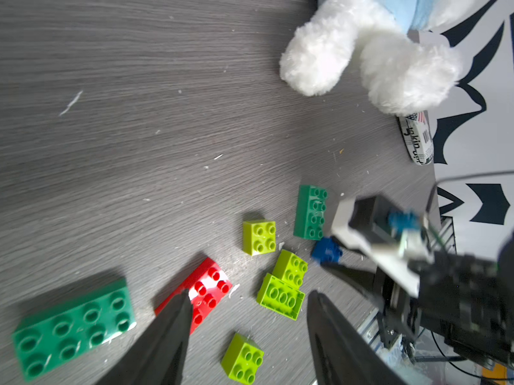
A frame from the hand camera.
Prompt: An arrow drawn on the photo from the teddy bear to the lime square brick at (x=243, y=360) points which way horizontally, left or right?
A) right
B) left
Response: B

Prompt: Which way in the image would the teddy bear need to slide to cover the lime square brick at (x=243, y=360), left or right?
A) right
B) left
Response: B

